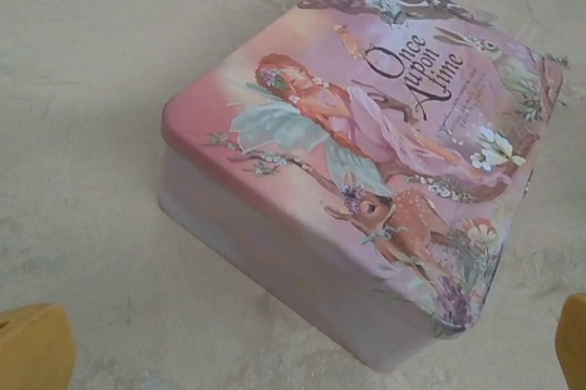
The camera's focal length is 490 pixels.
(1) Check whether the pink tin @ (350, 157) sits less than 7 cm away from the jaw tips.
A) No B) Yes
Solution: A
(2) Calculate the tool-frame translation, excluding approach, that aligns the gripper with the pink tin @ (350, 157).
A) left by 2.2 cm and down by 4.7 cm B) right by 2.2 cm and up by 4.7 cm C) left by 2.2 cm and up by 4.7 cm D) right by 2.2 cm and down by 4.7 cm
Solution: D
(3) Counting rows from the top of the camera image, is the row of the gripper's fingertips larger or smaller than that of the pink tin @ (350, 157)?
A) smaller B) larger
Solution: B
